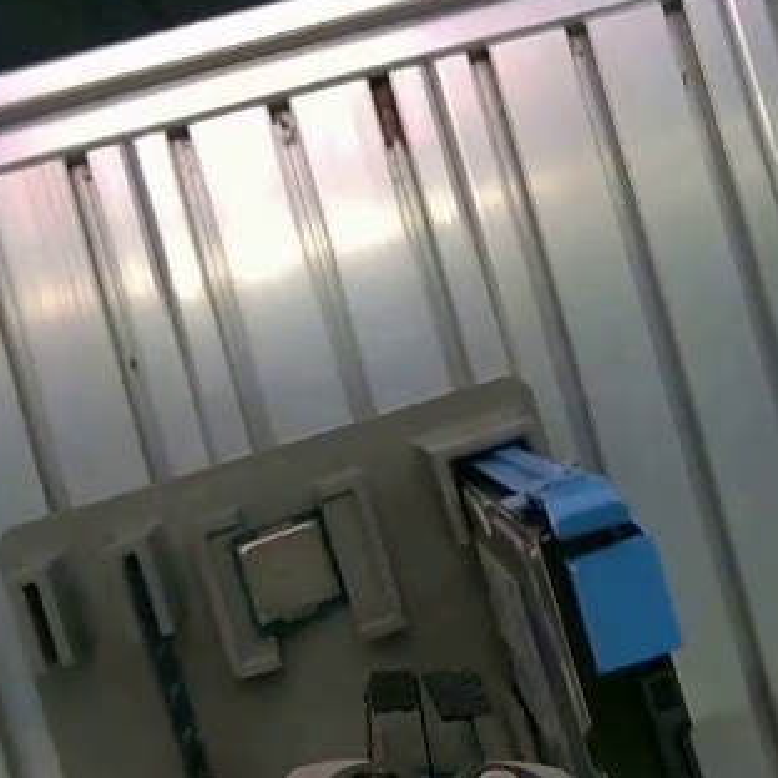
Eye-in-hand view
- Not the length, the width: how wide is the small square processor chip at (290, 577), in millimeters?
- 32 millimeters.
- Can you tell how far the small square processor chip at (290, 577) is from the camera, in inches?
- 14.0 inches.
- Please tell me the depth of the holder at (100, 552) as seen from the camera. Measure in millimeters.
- 362 millimeters.
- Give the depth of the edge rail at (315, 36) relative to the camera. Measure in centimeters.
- 38.2 centimeters.
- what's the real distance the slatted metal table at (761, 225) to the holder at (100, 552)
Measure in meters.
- 0.281 meters.
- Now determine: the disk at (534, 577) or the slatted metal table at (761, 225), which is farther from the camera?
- The slatted metal table.
